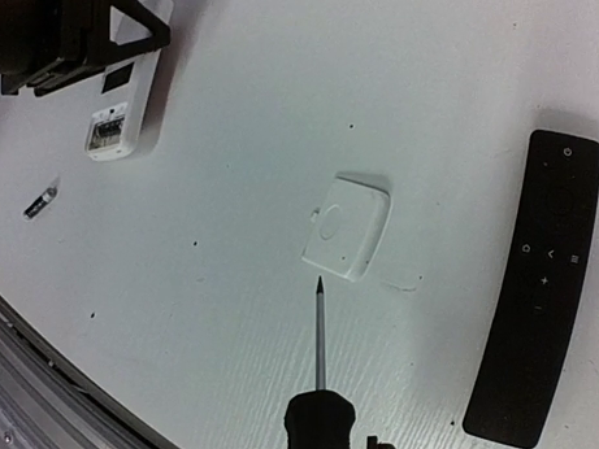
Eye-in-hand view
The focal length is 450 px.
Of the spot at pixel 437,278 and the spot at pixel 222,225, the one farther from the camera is the spot at pixel 222,225.
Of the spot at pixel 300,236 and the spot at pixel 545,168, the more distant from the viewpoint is the spot at pixel 300,236.
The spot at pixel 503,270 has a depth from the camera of 20.1 cm.
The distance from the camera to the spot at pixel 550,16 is 21.1 cm.
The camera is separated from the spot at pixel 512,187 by 20.6 cm.
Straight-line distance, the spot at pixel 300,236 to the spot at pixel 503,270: 11.1 cm.
